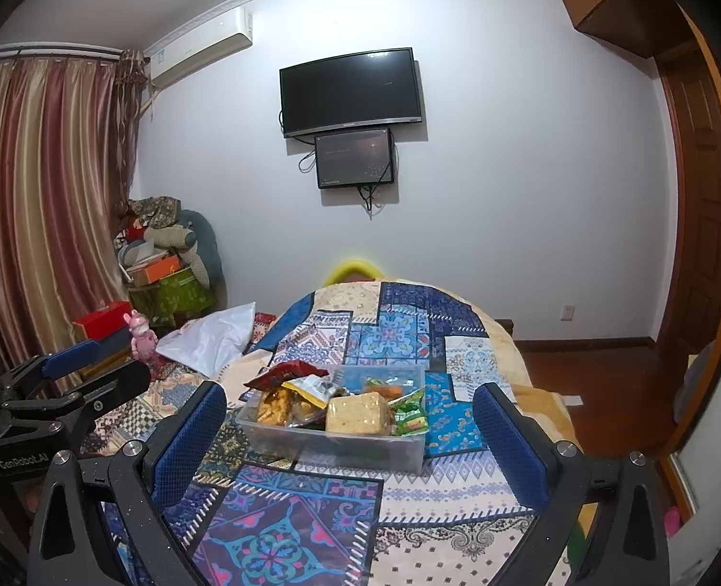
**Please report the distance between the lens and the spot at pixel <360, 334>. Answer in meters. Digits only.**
0.71

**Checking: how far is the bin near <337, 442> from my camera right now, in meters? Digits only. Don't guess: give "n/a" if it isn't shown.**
0.34

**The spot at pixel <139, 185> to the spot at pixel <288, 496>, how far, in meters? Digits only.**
2.47

